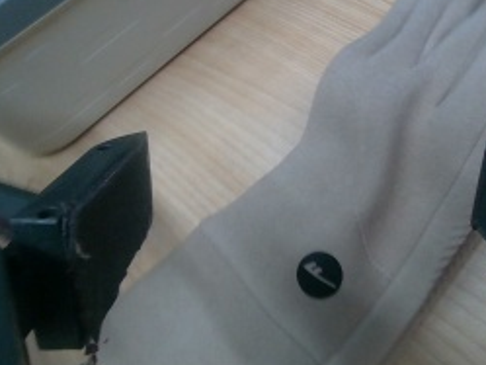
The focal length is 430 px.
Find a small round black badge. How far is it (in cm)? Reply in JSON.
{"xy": [319, 268], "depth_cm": 15.5}
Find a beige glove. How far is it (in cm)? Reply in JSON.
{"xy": [246, 307], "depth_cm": 15.9}
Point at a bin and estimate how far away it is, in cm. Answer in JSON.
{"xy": [51, 55], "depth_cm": 20.5}
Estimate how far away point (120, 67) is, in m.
0.238
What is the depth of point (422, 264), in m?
0.147
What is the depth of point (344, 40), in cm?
24.1
